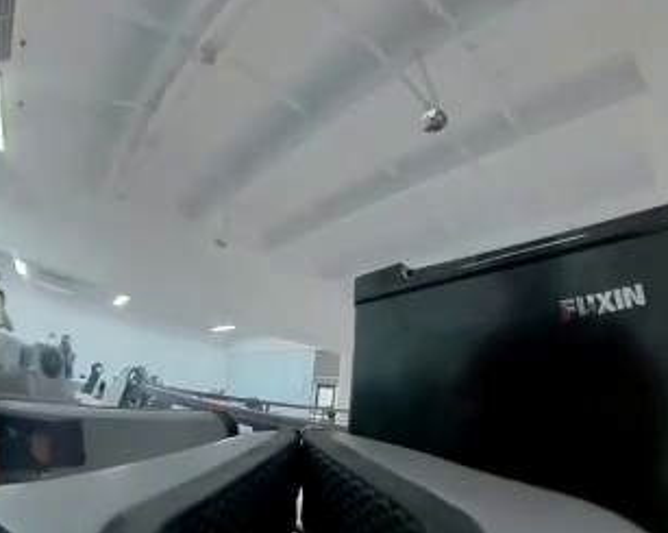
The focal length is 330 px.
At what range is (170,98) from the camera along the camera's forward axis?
2525 millimetres

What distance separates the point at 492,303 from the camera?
215 mm

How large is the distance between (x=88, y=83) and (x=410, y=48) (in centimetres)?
299.5

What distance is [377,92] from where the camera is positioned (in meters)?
2.70

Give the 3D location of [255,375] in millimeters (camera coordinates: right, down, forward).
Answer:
(-1612, 2288, 6534)

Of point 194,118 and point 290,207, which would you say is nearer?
point 194,118

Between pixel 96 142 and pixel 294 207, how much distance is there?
284.8cm

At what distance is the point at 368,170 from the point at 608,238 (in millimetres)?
4057

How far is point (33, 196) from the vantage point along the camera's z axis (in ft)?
12.69

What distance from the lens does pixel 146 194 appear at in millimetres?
4375

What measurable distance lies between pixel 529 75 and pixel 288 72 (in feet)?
7.38

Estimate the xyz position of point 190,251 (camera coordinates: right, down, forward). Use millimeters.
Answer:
(-2580, -271, 5547)

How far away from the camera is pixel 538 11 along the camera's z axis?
2009 millimetres

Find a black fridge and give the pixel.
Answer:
[632,399]

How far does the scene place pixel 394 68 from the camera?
197.9 cm

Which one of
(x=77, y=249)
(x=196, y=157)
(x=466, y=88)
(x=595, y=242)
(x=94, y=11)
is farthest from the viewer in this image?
(x=77, y=249)

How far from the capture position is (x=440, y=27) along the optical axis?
218.2 centimetres

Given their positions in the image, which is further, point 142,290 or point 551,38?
point 142,290
